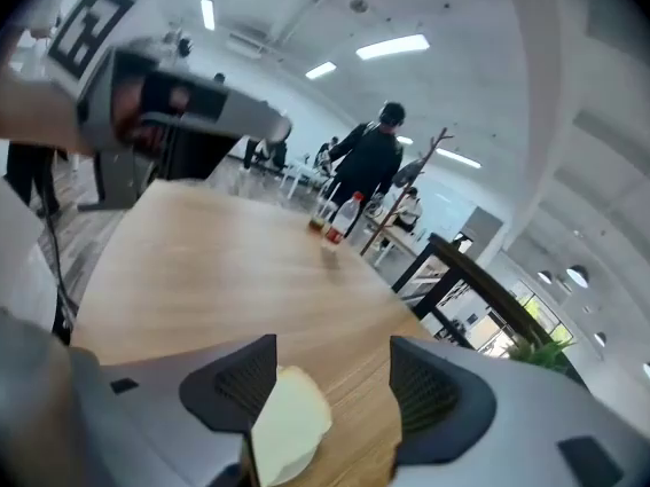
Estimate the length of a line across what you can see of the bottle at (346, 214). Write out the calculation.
Actual span ≈ 23.3 cm
Endpoints: (327, 247), (360, 192)
Apparent span = √((360 - 327)² + (247 - 192)²) = 64 px
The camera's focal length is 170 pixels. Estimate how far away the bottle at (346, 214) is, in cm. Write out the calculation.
Depth = focal length · actual span / apparent span = 170 · 23.3 / 64 = 61.9 cm
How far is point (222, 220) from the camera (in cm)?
47.1
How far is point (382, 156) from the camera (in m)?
1.395
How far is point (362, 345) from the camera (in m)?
0.361
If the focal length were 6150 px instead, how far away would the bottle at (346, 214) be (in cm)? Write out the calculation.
Depth = focal length · actual span / apparent span = 6150 · 23.3 / 64 = 2239.0 cm
